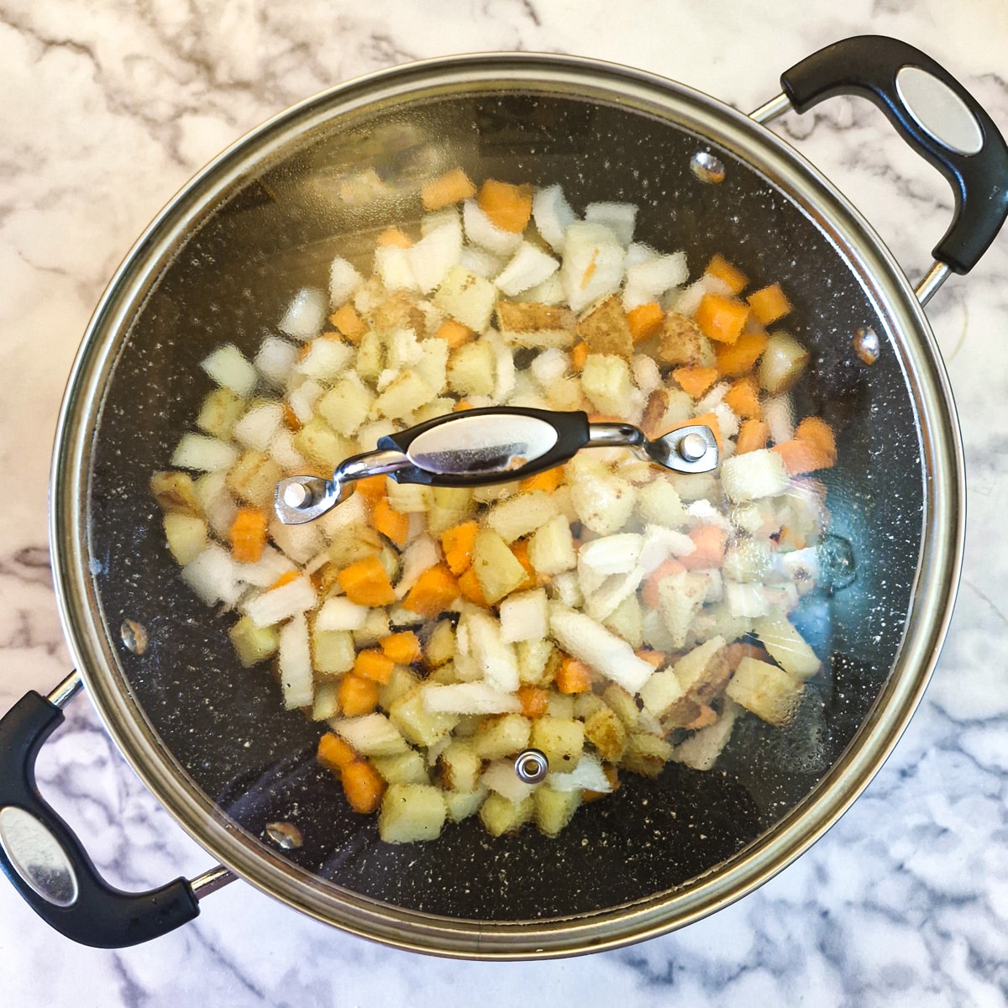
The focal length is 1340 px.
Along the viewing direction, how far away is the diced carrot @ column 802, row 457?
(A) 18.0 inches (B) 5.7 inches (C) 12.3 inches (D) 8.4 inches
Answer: A
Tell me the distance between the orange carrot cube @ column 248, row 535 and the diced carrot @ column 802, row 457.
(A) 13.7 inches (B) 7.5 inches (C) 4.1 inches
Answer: B
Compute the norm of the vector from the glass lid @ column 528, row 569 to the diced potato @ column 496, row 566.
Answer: 0.4 inches.
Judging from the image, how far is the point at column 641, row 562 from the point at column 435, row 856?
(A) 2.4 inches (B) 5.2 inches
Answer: B
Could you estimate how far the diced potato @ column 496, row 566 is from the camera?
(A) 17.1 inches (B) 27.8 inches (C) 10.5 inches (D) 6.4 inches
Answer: A
